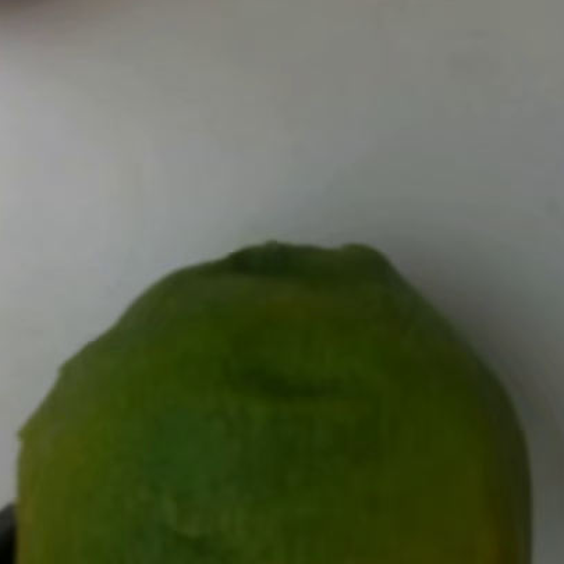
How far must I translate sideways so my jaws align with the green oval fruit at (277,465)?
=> It comes to 1.3 cm to the left.
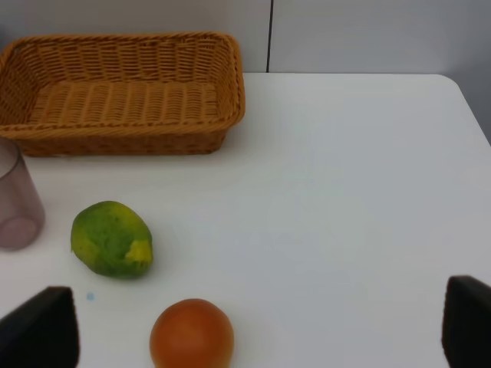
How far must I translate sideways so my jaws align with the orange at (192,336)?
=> It comes to 4.2 cm to the left.
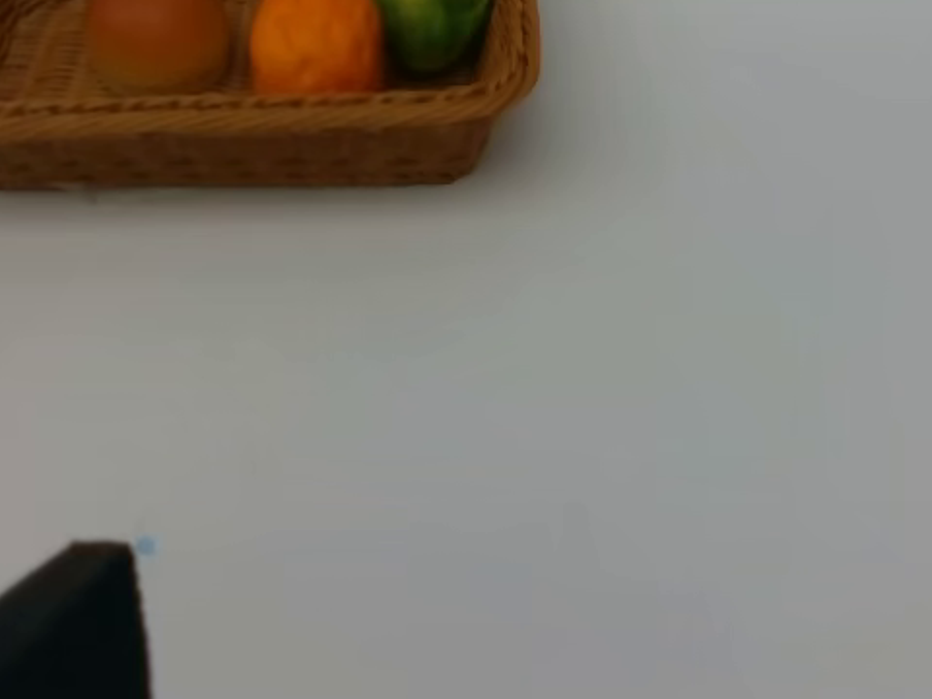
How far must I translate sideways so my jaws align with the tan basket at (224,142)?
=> It comes to 13.3 cm to the left.
